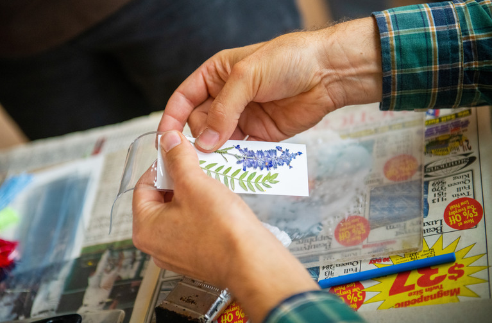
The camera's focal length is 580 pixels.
Prompt: In terms of depth, which comes first from the camera: point (21, 209) or the pressed flower card at pixel (251, 167)?
[1] the pressed flower card at pixel (251, 167)
[2] point (21, 209)
Response: [1]

Prompt: depth of the blue pen
[1] 481 mm
[2] 253 mm
Response: [1]

Prompt: Tell me the distance from the camera to point (466, 248).
[1] 921 mm
[2] 1787 mm
[3] 3465 mm
[4] 475 mm
Response: [4]

Prompt: Judging from the image, how far is the pressed flower card at pixel (251, 167) from the blue pen at pixel (387, 270)?
[1] 230 mm
[2] 148 mm
Response: [2]

